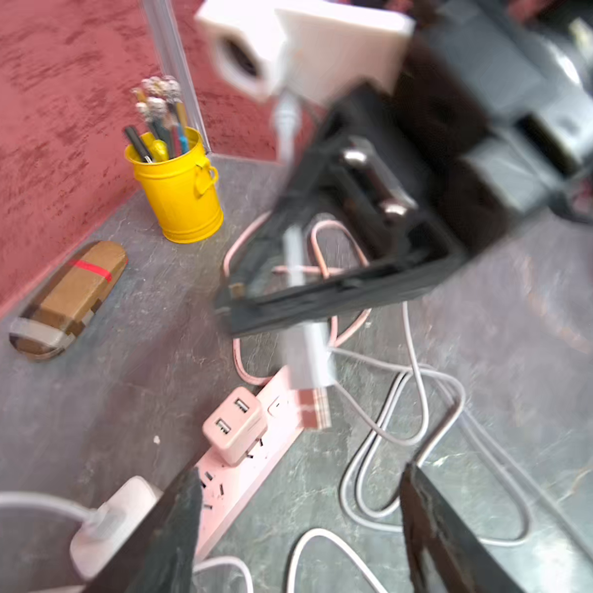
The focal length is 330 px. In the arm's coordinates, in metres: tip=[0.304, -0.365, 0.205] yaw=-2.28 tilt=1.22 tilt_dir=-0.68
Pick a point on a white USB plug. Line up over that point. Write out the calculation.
White USB plug: at (308, 360)
Going straight down, the gripper lands at: (322, 569)
Offset right in the image ≈ 0.004 m
Offset up in the image ≈ 0.035 m
Image right, in the arm's axes = (cos(yaw), sin(yaw)) = (cos(-2.28), sin(-2.28)) = (-0.651, -0.759)
Image up, in the arm's axes = (-sin(yaw), cos(yaw)) = (0.759, -0.651)
Move = offset right * image right + offset up * image up = 0.004 * (-0.651, -0.759) + 0.035 * (0.759, -0.651) = (0.024, -0.026) m
Goal = tip + move = (0.304, -0.365) + (0.024, -0.026) = (0.328, -0.391) m
Length of the move = sqrt(0.024^2 + (-0.026)^2) = 0.035 m
Already lined up (within 0.02 m)? 0.035 >= 0.02, so no
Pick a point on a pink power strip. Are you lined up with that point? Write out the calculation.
Pink power strip: at (239, 488)
Going straight down, the gripper lands at: (322, 569)
Offset right in the image ≈ -0.058 m
Offset up in the image ≈ 0.043 m
Image right, in the arm's axes = (cos(yaw), sin(yaw)) = (cos(-2.28), sin(-2.28)) = (-0.651, -0.759)
Image up, in the arm's axes = (-sin(yaw), cos(yaw)) = (0.759, -0.651)
Move = offset right * image right + offset up * image up = -0.058 * (-0.651, -0.759) + 0.043 * (0.759, -0.651) = (0.070, 0.016) m
Goal = tip + move = (0.304, -0.365) + (0.070, 0.016) = (0.374, -0.349) m
Length of the move = sqrt(0.070^2 + 0.016^2) = 0.072 m
Lined up (within 0.02 m)? 0.072 >= 0.02, so no
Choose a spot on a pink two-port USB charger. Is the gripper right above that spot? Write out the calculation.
Pink two-port USB charger: at (234, 426)
Going straight down, the gripper lands at: (322, 569)
Offset right in the image ≈ -0.055 m
Offset up in the image ≈ 0.069 m
Image right, in the arm's axes = (cos(yaw), sin(yaw)) = (cos(-2.28), sin(-2.28)) = (-0.651, -0.759)
Image up, in the arm's axes = (-sin(yaw), cos(yaw)) = (0.759, -0.651)
Move = offset right * image right + offset up * image up = -0.055 * (-0.651, -0.759) + 0.069 * (0.759, -0.651) = (0.088, -0.003) m
Goal = tip + move = (0.304, -0.365) + (0.088, -0.003) = (0.392, -0.368) m
Length of the move = sqrt(0.088^2 + (-0.003)^2) = 0.088 m
Lined up (within 0.02 m)? 0.088 >= 0.02, so no
